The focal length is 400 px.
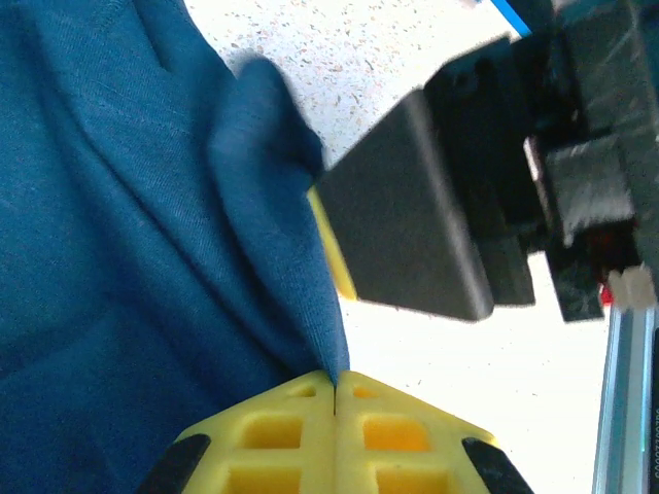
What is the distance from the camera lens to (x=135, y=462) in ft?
0.38

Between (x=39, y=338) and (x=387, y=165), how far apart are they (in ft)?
0.35

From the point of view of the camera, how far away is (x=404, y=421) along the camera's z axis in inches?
2.74

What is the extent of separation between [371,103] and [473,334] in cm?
14.3

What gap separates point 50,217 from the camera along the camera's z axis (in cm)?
12.1

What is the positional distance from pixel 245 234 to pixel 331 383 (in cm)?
4.8

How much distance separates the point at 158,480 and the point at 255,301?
0.07 meters

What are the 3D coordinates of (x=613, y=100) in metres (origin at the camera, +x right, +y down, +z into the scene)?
(0.048, -0.025, 0.067)

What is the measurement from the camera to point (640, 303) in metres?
0.08

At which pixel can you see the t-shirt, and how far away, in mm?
(134, 257), 118 mm

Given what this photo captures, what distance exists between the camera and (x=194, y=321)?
119 millimetres

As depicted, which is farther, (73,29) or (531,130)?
(73,29)

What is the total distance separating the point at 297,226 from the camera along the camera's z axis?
11.2 cm

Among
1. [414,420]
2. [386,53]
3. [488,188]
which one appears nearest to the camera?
[414,420]

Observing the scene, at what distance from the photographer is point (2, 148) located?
0.399 ft

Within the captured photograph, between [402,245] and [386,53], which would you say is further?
[386,53]

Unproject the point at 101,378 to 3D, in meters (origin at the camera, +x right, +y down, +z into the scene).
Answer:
(-0.067, 0.039, 0.117)

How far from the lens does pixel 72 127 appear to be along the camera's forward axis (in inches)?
4.80
